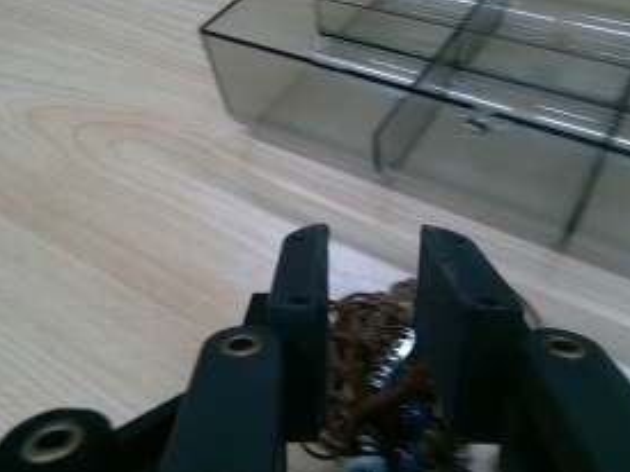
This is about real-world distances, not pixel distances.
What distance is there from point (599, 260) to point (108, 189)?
0.166 m

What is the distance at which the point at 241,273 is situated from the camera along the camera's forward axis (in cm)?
15.4

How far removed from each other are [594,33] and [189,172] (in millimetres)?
174

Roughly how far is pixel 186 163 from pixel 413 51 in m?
0.106

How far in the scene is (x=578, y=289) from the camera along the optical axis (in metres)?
0.136

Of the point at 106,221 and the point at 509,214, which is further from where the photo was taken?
the point at 106,221

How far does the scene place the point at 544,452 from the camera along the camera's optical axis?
0.062 metres

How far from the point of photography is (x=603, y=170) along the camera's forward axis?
11.7 centimetres

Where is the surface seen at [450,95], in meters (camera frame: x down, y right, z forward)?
(-0.054, 0.052, 0.191)

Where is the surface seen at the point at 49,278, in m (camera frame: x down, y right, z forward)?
(0.014, -0.086, 0.164)

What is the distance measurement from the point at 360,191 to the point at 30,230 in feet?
0.381

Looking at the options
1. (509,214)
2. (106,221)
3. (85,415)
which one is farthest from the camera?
(106,221)

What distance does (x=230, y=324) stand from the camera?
144 millimetres

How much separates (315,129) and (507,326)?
0.389 ft

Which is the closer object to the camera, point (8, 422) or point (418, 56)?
point (8, 422)

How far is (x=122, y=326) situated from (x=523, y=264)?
0.120 m

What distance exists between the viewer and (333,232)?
16.0 cm

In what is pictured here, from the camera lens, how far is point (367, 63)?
8.28 inches

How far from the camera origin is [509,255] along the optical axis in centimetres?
14.6

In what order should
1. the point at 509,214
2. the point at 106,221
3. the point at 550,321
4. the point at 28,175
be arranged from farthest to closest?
the point at 28,175
the point at 106,221
the point at 509,214
the point at 550,321

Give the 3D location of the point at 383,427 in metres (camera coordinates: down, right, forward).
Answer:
(0.042, 0.015, 0.107)

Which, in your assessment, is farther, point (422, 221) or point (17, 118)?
point (17, 118)

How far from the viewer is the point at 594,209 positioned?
136 mm
